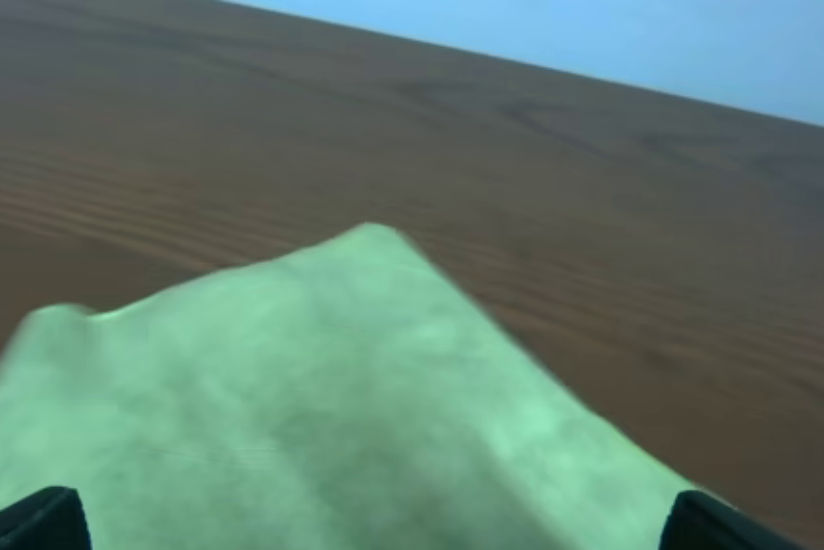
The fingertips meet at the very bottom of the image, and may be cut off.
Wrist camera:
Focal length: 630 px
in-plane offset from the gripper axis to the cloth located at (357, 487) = left by 4 millimetres, down by 99 millimetres
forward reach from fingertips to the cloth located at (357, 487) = 116 millimetres
